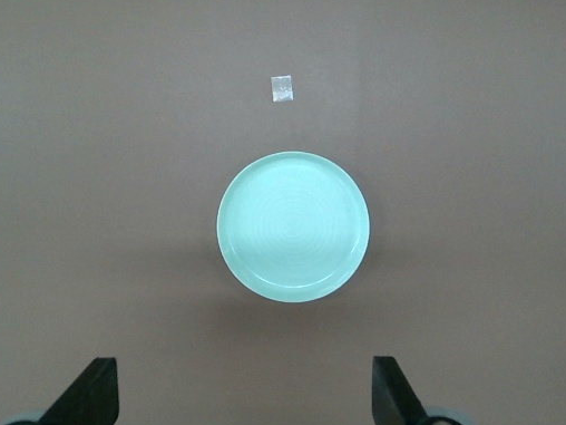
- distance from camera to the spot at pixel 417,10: 50.3 cm
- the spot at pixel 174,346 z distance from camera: 55.9 cm
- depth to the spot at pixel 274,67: 51.3 cm
